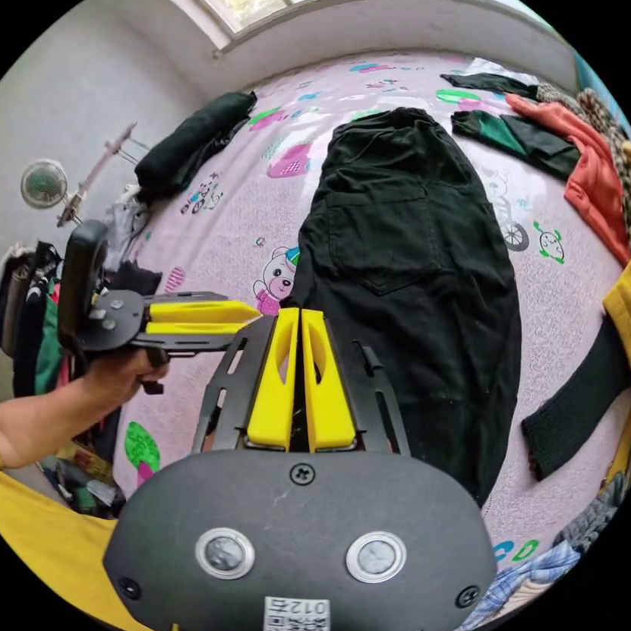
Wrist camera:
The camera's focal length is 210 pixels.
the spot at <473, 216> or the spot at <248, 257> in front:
the spot at <473, 216>
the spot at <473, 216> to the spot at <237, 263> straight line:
426 millimetres
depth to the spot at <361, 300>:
284 millimetres
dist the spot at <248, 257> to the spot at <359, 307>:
255 millimetres
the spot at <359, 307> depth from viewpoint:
282 millimetres
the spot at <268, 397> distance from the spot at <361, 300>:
233 millimetres
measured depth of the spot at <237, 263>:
415 millimetres
